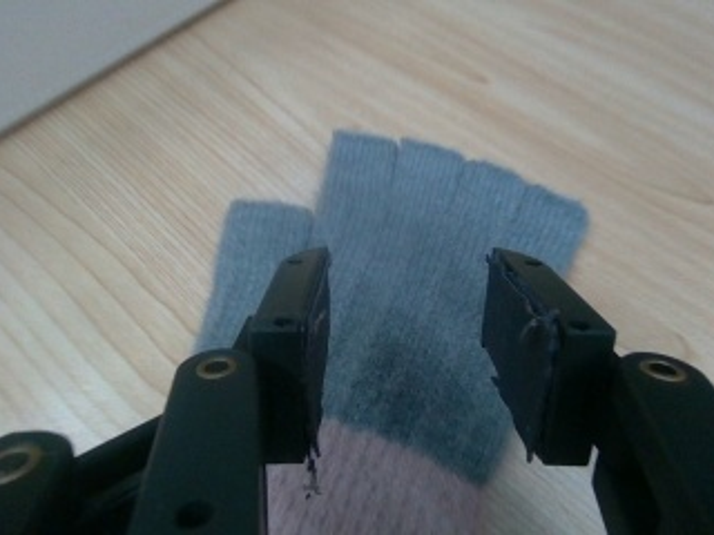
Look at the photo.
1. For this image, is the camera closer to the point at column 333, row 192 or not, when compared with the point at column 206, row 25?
Yes
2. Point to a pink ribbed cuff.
column 384, row 484
